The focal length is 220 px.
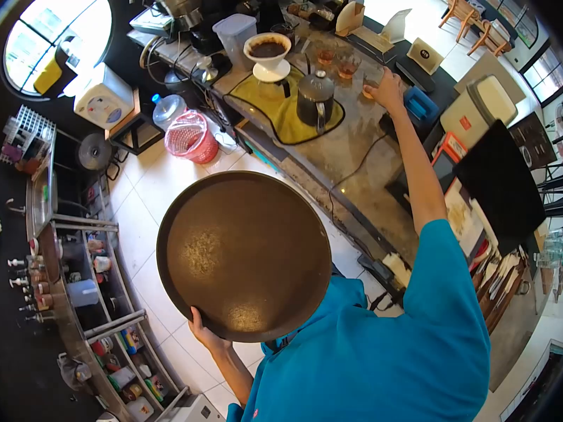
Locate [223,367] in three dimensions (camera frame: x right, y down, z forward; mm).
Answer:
(-118, 334, 356)

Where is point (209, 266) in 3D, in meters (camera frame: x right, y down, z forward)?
(-0.144, 0.111, 0.405)

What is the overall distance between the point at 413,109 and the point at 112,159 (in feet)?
7.958

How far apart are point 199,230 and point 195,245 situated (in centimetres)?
3.1

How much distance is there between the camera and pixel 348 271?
1349 mm

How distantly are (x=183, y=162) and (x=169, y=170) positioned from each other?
0.139m

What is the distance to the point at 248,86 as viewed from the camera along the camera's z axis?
600 mm

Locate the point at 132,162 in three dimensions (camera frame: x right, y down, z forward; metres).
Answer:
(-1.391, -0.471, 1.644)

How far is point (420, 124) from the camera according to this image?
47.4cm

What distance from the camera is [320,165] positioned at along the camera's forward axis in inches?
22.28

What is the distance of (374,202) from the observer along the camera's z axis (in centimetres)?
54.8

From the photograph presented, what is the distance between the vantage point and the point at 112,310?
1248 millimetres

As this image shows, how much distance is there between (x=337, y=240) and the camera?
4.915ft

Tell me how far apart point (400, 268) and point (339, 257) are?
0.894m

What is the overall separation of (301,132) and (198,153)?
99.8 cm

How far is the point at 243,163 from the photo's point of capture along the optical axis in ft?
4.948

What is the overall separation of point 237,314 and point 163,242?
21.3cm

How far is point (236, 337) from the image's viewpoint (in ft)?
1.316
